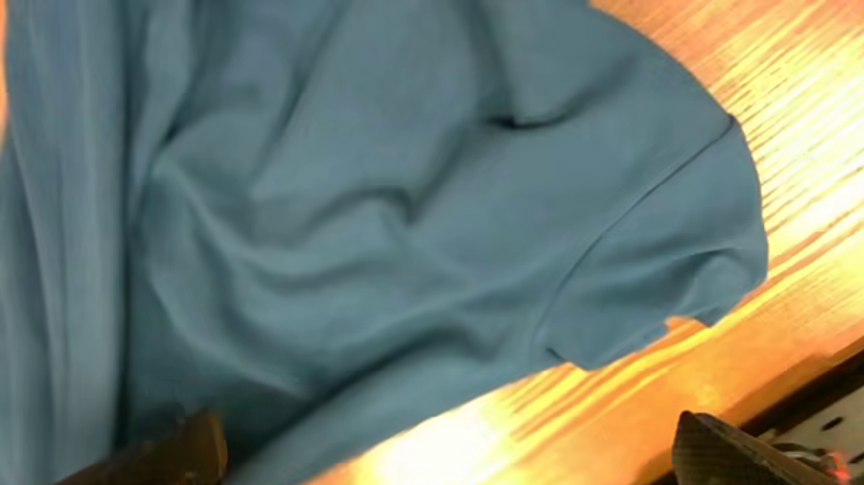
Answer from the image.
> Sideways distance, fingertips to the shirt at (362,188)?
Left: 0.061 m
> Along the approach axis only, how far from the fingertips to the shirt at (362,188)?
0.209 m
